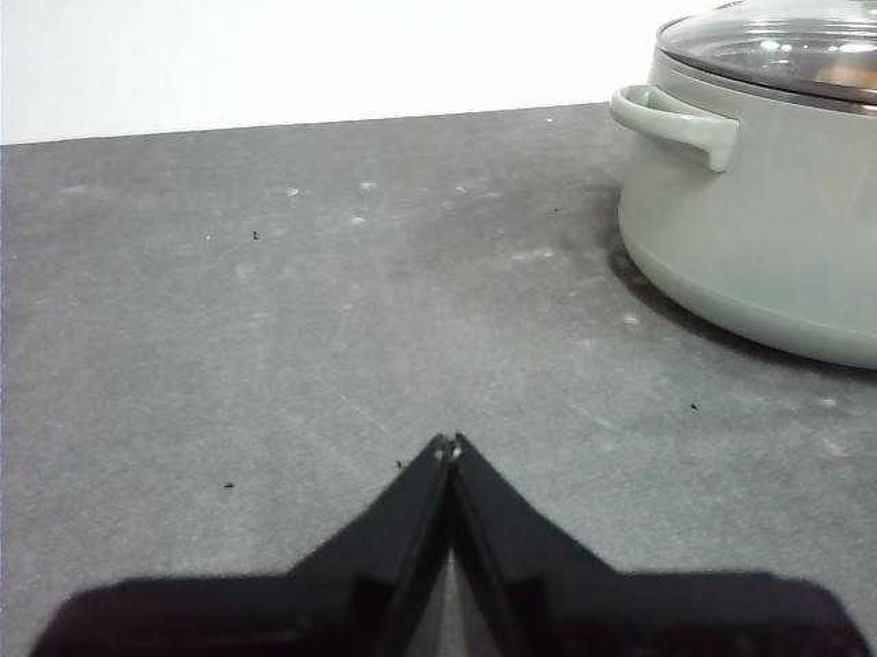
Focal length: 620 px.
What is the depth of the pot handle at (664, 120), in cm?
29.3
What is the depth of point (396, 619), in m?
0.07
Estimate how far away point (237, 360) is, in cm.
33.5
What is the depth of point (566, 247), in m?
0.44
